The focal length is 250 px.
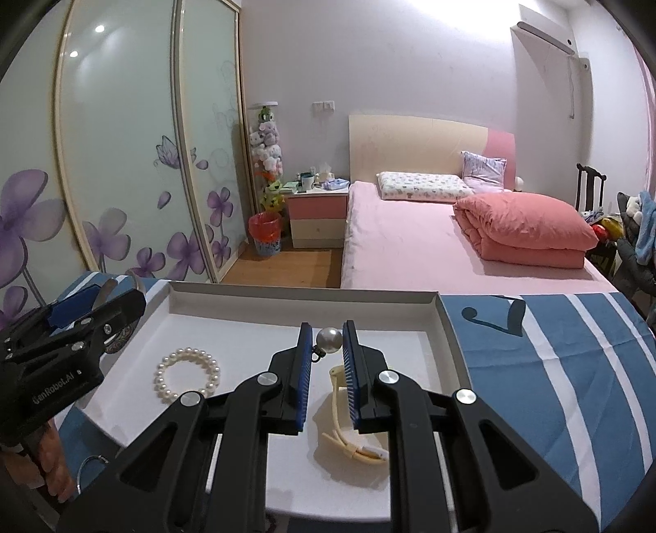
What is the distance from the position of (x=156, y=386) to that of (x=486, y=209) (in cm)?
118.6

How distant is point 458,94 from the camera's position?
152.8 centimetres

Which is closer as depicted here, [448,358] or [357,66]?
[448,358]

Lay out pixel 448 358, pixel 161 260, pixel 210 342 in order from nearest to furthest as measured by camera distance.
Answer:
pixel 448 358 → pixel 210 342 → pixel 161 260

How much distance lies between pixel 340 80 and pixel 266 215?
4.186 feet

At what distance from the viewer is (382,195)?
161.6cm

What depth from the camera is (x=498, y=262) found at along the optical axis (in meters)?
0.916

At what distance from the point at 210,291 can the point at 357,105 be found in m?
1.985

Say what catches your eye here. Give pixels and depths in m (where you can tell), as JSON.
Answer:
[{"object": "cream bracelet", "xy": [353, 445]}, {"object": "tray", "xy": [446, 330], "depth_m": 0.212}, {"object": "pearl bead earring", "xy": [329, 340], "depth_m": 0.121}, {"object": "pearl bracelet", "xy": [187, 375]}]

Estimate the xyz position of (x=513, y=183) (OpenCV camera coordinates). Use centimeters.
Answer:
(163.8, -72.7, 169.4)

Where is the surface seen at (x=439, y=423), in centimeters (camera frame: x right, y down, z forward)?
(3.5, 5.0, 6.3)

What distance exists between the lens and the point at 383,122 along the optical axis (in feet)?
5.636

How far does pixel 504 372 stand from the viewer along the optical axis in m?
0.184

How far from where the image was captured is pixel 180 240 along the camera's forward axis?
1.285 m

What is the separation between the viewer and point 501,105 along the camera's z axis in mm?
1477

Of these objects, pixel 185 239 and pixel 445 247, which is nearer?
pixel 445 247

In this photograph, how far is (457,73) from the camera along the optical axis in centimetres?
142.7

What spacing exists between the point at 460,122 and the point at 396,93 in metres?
0.581
